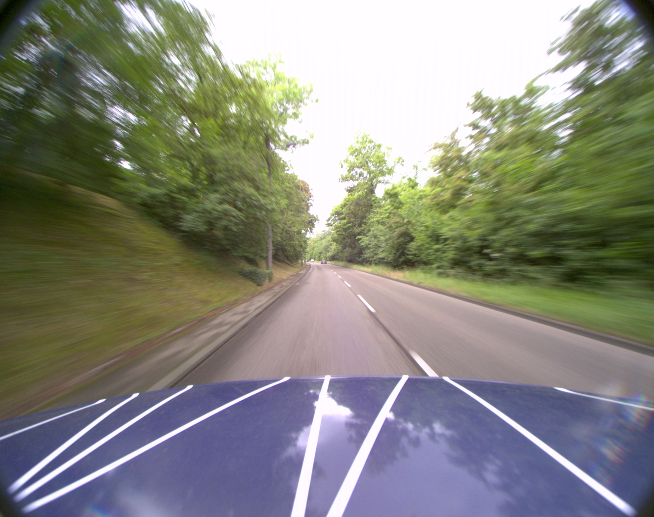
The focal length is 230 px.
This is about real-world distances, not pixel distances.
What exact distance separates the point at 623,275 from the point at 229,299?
10.8 metres

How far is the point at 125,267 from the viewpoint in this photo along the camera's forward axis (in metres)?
6.11

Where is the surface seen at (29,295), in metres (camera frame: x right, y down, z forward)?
(-4.98, 0.57, 3.83)

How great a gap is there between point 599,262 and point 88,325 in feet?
35.3

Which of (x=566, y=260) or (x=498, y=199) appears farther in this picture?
(x=498, y=199)

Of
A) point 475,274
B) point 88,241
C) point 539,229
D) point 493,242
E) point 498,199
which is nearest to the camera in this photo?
point 88,241

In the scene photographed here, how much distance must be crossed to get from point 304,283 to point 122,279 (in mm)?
11298

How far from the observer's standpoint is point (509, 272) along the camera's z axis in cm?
816

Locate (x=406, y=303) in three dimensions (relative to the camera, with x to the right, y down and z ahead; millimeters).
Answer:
(2835, 1541, 8332)

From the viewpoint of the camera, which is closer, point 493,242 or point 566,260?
point 566,260

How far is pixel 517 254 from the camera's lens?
320 inches

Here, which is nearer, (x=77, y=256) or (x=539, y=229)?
(x=77, y=256)

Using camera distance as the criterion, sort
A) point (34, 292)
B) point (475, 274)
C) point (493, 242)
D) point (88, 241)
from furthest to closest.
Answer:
point (475, 274) > point (493, 242) > point (88, 241) > point (34, 292)

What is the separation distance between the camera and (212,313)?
6477 millimetres

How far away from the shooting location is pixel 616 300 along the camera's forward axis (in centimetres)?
505

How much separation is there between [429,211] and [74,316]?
15.9 metres

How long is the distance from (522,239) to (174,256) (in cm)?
1253

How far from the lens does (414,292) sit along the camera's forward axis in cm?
1081

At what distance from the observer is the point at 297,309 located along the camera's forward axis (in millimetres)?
7943

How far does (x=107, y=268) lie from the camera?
5643mm

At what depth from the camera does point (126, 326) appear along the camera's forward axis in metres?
4.34

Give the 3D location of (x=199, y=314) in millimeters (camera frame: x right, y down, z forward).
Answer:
(-3457, 1441, 6154)

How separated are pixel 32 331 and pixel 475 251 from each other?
11963mm
